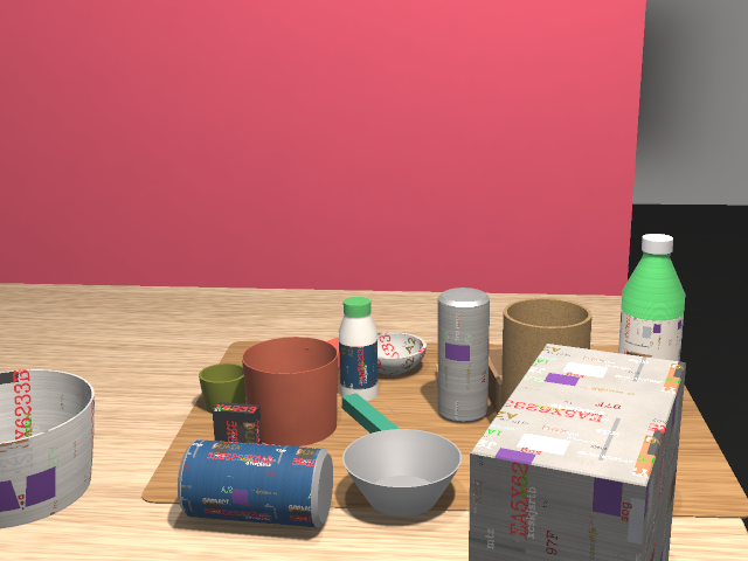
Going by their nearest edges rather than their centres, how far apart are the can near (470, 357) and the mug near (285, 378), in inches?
4.1 in.
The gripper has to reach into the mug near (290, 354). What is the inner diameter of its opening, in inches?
3.8 in.
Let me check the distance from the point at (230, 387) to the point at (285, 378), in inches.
4.4 in.
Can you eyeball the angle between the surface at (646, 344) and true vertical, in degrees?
0 deg.
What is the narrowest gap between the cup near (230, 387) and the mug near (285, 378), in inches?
0.8 in.
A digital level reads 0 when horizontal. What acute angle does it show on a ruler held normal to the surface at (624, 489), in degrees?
1 deg.
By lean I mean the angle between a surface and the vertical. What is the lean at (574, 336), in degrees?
0 deg.
